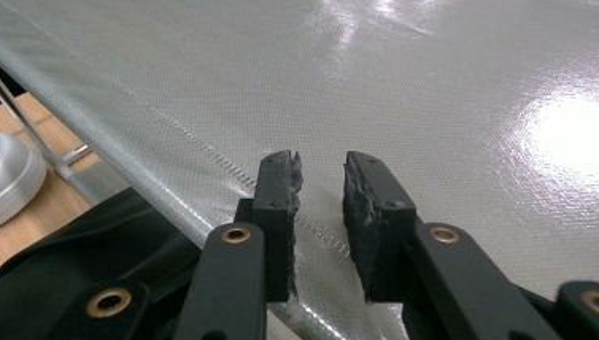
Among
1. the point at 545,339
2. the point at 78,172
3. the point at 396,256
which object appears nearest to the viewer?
the point at 545,339

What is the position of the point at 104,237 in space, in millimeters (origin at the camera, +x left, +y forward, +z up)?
(165, 288, -57)

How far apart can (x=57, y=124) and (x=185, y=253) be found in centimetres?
28.2

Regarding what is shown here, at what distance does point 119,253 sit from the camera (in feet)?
0.916

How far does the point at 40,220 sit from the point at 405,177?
1.162 feet

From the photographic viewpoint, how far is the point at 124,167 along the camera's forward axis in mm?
102

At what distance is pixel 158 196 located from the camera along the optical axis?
0.095 meters

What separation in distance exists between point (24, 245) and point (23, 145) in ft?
0.319

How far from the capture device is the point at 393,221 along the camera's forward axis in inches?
2.87

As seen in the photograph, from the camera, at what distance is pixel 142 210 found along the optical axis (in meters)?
0.305

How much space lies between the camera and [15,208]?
1.060ft

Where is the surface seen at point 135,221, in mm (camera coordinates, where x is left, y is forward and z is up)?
(143, 298, -45)

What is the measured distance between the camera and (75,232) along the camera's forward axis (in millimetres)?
291

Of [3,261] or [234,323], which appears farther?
[3,261]

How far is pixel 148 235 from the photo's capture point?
290mm

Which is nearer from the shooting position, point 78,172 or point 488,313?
point 488,313

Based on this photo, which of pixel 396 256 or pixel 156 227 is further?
pixel 156 227

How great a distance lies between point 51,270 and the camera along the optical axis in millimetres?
276

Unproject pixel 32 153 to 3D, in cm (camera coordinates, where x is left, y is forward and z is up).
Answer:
(26.5, 33.4, 1.7)

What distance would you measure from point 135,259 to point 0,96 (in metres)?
0.185

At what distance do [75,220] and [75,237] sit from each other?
0.071 feet

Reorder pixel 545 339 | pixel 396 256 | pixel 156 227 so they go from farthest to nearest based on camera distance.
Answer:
1. pixel 156 227
2. pixel 396 256
3. pixel 545 339

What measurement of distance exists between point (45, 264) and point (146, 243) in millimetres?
84
